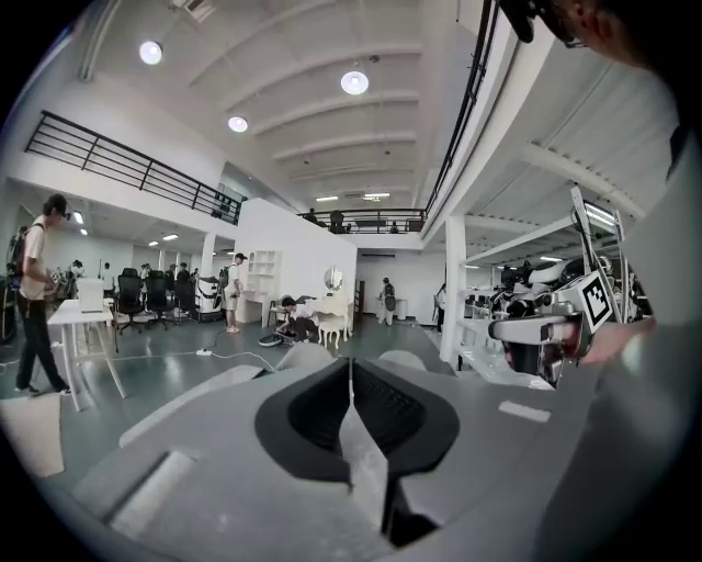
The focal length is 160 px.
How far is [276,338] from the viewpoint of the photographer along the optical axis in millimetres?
2763

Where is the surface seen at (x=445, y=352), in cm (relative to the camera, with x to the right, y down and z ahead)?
(157.2, 124.5, 235.9)

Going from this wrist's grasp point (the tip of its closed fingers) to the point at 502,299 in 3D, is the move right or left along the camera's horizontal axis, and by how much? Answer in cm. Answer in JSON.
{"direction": "right", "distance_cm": 127.9}

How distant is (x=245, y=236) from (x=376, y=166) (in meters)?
5.750

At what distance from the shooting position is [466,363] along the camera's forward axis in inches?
102.68

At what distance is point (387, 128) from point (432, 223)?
390.3cm

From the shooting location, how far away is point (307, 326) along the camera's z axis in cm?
280.6

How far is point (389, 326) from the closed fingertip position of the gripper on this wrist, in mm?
5035

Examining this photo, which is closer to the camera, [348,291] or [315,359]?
[315,359]

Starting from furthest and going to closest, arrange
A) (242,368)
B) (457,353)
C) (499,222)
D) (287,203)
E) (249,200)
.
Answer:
(287,203) → (249,200) → (499,222) → (457,353) → (242,368)

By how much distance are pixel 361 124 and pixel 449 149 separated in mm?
3664

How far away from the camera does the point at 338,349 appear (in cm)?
285.6

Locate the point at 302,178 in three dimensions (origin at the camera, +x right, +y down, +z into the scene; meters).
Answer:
(-2.280, -4.712, 7.026)

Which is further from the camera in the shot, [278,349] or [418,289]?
[418,289]

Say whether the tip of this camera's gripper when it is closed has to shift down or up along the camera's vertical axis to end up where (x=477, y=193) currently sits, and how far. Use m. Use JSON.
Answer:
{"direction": "up", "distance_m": 1.108}

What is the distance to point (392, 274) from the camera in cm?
569.5

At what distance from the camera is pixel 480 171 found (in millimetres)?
1262

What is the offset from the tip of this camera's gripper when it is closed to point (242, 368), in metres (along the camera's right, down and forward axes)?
(-0.519, 0.381, 0.539)

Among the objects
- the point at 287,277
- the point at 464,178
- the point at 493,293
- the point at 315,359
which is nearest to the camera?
the point at 315,359

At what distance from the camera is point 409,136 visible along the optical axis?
4477 millimetres

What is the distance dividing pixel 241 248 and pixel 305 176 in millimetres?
4758

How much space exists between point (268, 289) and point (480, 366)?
4.478 m

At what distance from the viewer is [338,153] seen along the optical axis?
219.08 inches

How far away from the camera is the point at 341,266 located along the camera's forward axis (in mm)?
3854

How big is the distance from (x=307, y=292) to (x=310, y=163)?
5694mm

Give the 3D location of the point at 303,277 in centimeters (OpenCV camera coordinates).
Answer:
(-116.3, -0.4, 401.4)
